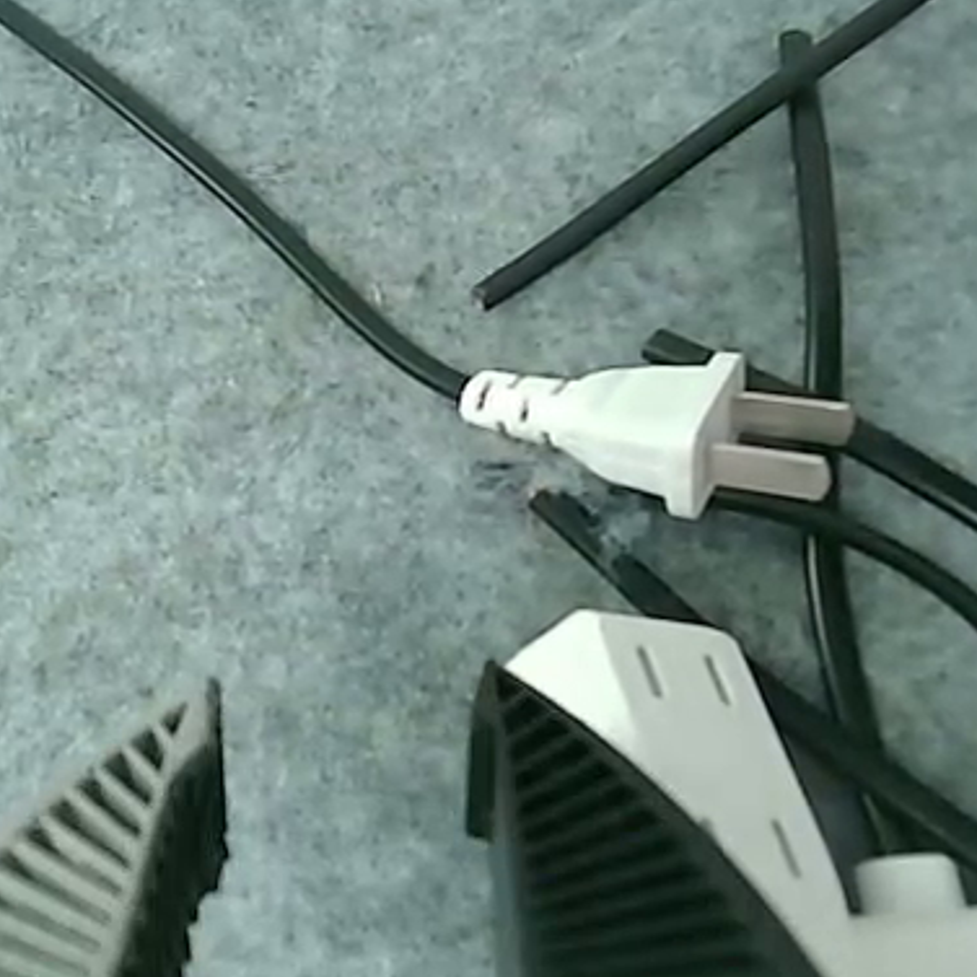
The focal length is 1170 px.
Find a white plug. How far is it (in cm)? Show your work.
Pixel: (656, 431)
Edge pixels: (653, 366), (663, 500)
Apparent size = sqrt((663 - 653)^2 + (500 - 366)^2) = 134 px
Actual size: about 2.0 cm
Distance from the camera = focal length * actual size / apparent size = 1170 * 2.0 / 134 = 17.5 cm
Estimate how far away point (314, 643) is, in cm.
17.7
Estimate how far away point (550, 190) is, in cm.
19.5
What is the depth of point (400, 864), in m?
0.165
